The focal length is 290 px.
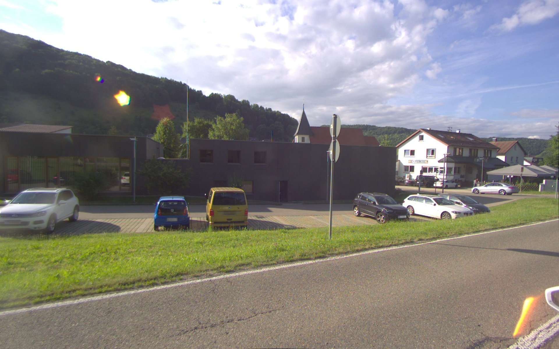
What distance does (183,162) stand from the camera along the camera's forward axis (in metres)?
25.6

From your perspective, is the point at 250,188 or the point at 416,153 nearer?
the point at 250,188

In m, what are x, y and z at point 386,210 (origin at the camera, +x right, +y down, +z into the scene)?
(6.22, 1.96, 17.03)

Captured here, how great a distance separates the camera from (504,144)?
211ft

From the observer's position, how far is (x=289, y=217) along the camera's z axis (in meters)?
17.6

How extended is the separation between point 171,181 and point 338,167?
54.5ft

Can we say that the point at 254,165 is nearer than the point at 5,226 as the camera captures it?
No

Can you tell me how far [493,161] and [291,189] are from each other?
152 feet

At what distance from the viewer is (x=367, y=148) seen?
31.1 meters

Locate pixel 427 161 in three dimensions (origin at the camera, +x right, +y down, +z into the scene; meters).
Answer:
(26.90, -2.73, 52.92)

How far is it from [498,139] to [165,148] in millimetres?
73667

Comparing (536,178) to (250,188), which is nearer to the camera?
(250,188)

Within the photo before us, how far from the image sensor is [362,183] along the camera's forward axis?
31329mm

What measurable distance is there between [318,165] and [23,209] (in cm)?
2306

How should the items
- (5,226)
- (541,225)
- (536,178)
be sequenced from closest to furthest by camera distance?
(541,225) → (5,226) → (536,178)

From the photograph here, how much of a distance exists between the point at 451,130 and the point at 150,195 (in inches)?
2305

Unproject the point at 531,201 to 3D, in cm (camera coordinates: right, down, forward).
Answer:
(1905, 184, 2182)

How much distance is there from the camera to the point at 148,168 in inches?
888

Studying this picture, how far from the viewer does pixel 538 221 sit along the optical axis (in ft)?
33.5

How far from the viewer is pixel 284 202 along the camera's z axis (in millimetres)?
24705

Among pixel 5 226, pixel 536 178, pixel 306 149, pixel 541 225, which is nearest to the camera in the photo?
pixel 541 225

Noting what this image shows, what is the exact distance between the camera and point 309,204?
23.9 m

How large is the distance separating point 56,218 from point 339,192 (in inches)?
941
